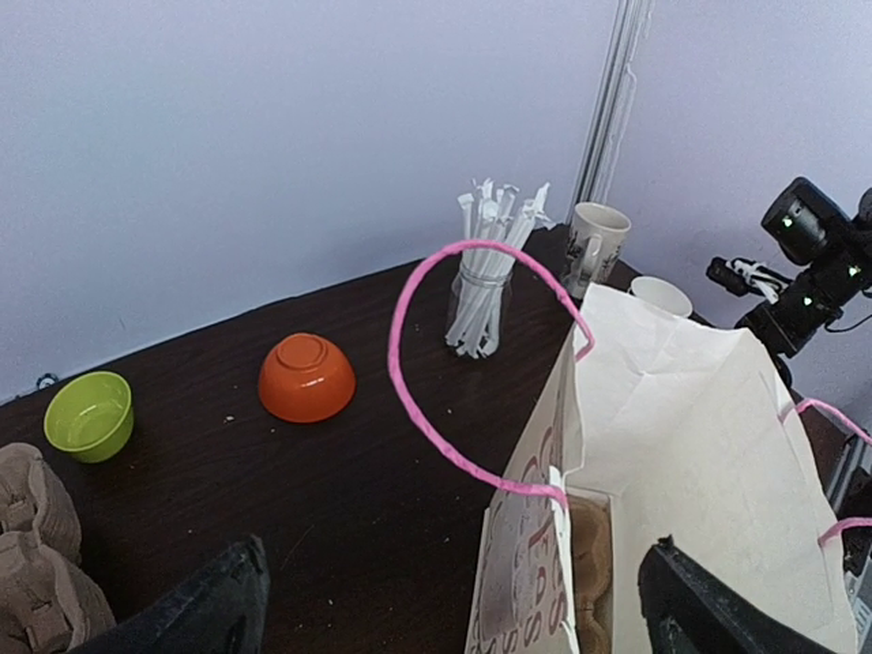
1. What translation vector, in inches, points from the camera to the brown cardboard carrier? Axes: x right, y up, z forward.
(4.9, -7.8, 13.6)
